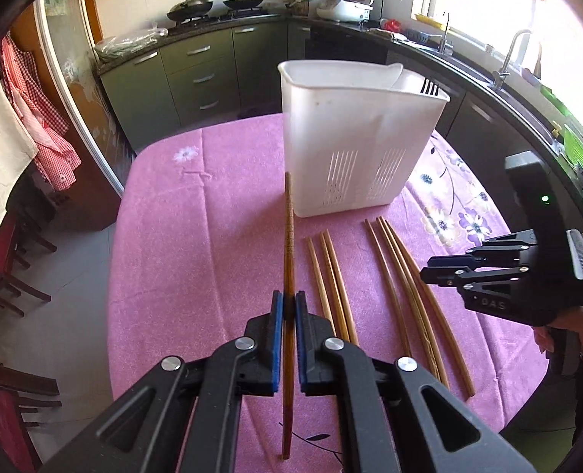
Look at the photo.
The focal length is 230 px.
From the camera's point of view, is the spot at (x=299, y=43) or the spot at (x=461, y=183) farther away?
The spot at (x=299, y=43).
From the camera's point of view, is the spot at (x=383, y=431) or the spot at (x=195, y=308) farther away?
The spot at (x=195, y=308).
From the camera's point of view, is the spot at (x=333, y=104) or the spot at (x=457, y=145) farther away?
The spot at (x=457, y=145).
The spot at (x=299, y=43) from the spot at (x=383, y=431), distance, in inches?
About 67.8 inches.
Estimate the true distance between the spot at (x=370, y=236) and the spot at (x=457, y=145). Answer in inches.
About 30.9 inches.
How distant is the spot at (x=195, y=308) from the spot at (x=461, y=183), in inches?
About 16.6 inches.
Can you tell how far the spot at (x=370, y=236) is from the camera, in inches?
About 9.9 inches.
